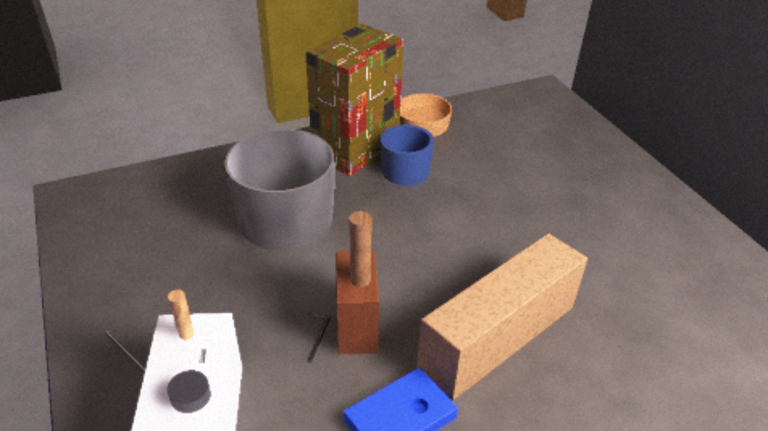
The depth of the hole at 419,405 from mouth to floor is 7 mm.
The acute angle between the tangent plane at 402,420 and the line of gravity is 90 degrees.
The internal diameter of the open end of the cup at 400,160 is 51 mm.
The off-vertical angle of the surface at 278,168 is 4 degrees.
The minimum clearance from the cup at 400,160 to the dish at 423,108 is 42 mm.
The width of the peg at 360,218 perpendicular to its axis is 17 mm.
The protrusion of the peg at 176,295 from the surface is 43 mm.
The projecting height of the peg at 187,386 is 12 mm.
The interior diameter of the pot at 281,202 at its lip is 104 mm.
